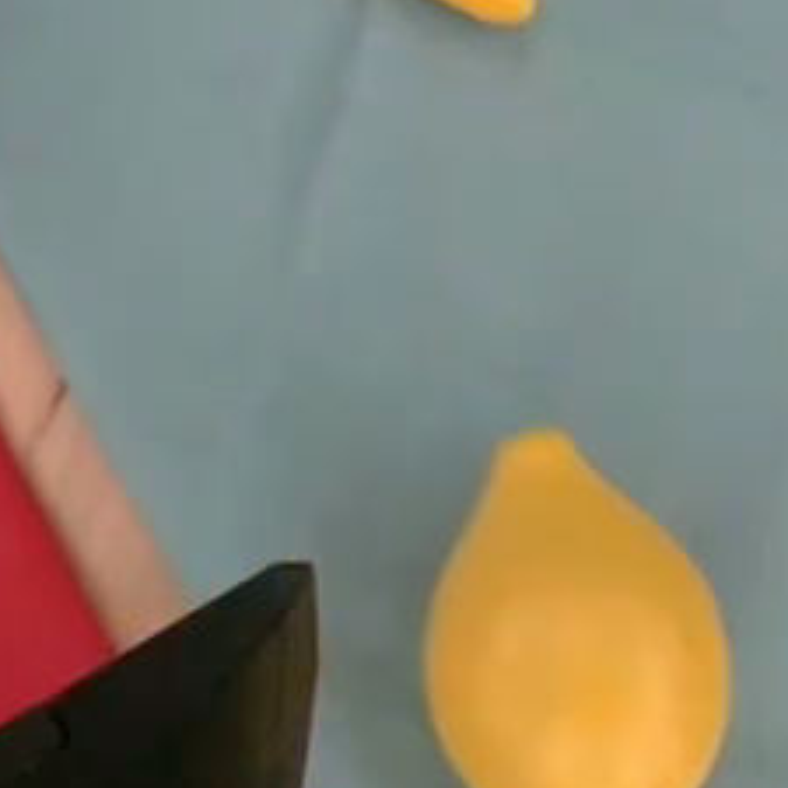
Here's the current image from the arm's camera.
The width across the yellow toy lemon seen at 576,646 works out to 0.046 meters.
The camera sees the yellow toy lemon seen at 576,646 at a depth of 0.151 meters.
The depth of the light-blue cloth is 0.185 meters.
